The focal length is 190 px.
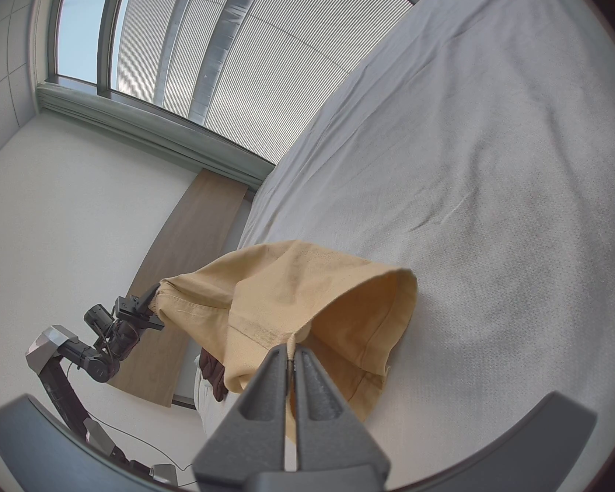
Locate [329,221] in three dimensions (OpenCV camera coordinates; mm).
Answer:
(38, -42, 330)

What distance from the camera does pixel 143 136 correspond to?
0.96 meters

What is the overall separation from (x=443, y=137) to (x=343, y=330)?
0.23 meters

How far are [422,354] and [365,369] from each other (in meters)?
0.05

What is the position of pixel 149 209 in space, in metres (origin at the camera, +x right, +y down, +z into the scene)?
(-1.020, -0.243, 0.981)

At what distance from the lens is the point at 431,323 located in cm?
13.0

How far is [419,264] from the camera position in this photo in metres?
0.16

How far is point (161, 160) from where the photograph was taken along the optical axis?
116.4cm

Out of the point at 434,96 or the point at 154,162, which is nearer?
the point at 434,96

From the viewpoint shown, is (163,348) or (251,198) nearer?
(163,348)

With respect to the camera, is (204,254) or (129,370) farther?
(204,254)

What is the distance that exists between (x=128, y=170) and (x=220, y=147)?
71.9 centimetres

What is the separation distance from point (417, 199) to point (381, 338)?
141 millimetres

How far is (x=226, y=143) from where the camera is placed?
3.818 feet

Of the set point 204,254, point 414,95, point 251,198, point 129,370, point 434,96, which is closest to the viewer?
point 434,96

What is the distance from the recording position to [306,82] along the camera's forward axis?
0.89 metres

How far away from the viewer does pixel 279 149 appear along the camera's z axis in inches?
48.88

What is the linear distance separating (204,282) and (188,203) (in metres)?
1.09

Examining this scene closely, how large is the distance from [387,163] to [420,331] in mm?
219

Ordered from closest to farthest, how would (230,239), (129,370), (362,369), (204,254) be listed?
(362,369)
(129,370)
(204,254)
(230,239)

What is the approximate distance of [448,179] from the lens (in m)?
0.16

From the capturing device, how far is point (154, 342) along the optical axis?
0.70 metres

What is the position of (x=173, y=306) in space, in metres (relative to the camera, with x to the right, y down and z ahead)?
(-0.218, 0.100, 0.260)
